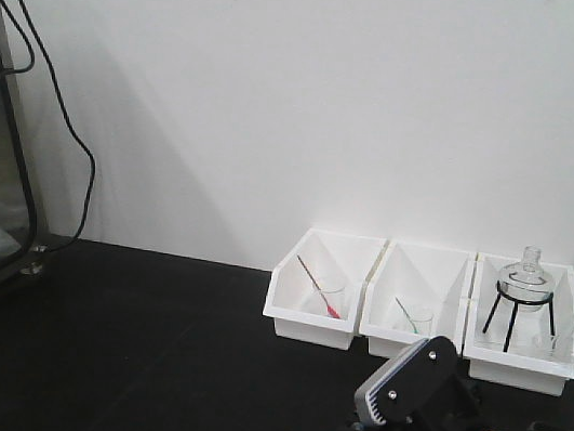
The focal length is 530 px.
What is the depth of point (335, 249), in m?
1.034
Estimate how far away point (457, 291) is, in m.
0.974
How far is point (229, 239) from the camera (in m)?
1.123
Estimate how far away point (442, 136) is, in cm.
89.8
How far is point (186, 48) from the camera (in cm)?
99.6
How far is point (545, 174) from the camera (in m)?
0.872
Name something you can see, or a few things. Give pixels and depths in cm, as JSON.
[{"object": "clear round-bottom glass flask", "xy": [526, 277], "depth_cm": 81.9}, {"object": "black power cable", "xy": [65, 104], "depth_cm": 113.3}]
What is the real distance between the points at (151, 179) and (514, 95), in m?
0.729
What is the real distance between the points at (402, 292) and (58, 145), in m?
0.823
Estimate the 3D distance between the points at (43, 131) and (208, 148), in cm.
42.0
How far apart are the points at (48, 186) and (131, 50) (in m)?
0.411
